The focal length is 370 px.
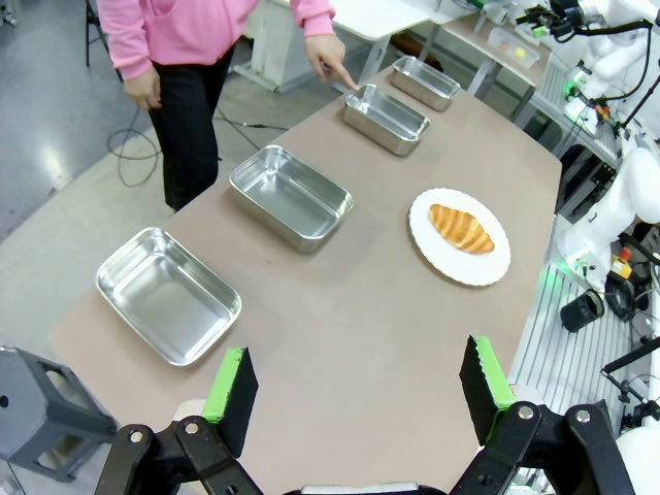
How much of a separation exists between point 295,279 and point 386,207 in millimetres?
242

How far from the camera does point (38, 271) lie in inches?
48.59

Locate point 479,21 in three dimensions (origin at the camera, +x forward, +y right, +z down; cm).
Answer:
(165.0, 81.2, -126.3)

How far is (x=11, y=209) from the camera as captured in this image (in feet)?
4.299

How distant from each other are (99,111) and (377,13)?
5.256 feet

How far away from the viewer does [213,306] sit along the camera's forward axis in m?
0.501

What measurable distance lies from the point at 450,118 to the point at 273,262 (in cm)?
68.9

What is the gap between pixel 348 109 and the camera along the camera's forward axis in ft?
2.512

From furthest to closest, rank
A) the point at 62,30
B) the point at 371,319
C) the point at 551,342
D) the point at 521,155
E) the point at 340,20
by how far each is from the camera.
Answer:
the point at 62,30, the point at 340,20, the point at 521,155, the point at 551,342, the point at 371,319

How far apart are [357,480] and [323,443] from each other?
0.068m

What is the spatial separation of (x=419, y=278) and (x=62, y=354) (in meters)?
0.569

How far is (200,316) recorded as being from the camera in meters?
0.491

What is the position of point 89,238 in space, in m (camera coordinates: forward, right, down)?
(1.382, -1.037, -0.062)

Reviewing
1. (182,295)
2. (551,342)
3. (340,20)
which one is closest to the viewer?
(182,295)

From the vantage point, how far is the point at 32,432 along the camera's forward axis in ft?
2.052

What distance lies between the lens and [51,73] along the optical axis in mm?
1826

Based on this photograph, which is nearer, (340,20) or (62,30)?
(340,20)

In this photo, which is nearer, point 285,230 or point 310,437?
point 310,437

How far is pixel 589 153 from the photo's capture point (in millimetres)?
1871

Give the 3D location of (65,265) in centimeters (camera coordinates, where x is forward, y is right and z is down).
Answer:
(129.0, -110.3, 5.2)

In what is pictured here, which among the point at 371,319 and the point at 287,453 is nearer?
the point at 287,453

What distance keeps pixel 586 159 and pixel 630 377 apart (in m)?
1.602

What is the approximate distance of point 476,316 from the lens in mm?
620
